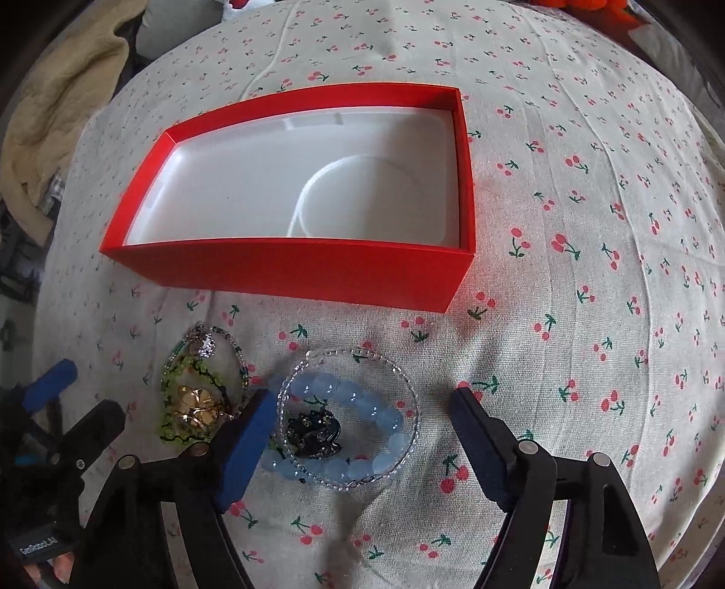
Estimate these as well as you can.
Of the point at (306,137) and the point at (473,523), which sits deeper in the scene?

The point at (306,137).

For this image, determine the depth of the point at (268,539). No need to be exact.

102 mm.

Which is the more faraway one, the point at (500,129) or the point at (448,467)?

The point at (500,129).

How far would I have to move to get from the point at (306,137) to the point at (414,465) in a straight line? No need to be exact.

160 mm.

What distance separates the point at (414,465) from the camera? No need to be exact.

108 mm.

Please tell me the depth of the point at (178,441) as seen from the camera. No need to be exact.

122 mm.

